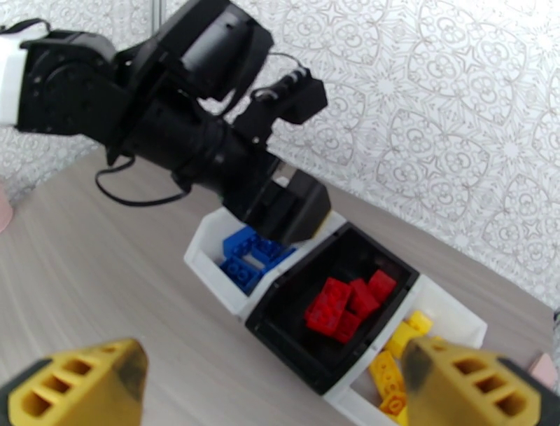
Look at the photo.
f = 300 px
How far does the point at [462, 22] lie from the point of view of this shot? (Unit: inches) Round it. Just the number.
11
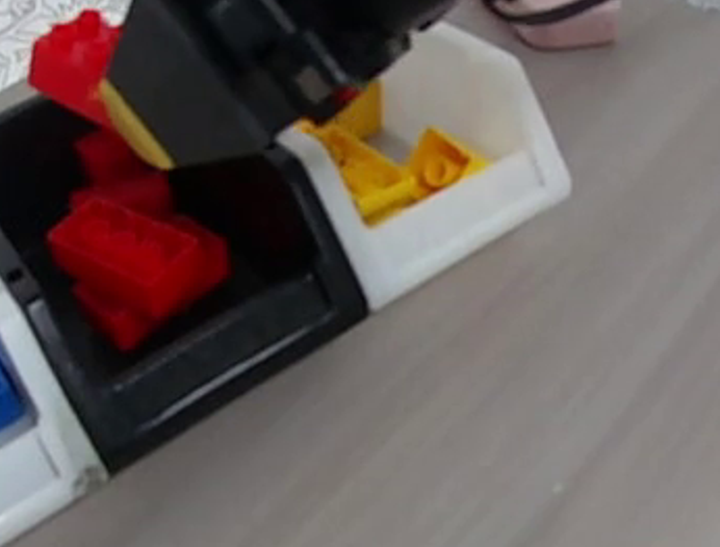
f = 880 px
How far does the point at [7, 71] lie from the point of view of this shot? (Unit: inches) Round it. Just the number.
23
